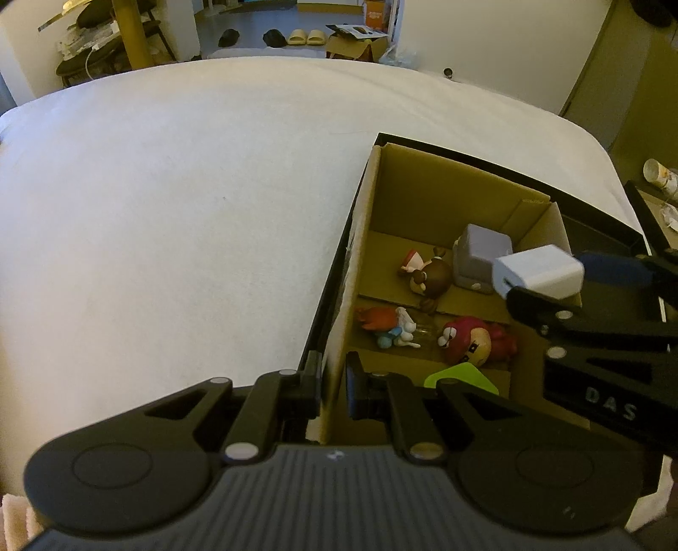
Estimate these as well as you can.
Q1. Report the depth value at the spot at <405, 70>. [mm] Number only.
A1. 463

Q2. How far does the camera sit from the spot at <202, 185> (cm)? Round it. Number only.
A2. 31

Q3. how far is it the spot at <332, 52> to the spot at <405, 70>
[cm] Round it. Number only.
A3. 98

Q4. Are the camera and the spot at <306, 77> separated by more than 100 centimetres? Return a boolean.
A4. false

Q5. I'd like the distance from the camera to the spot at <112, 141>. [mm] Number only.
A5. 362

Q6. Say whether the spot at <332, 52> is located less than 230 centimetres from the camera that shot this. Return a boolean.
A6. true

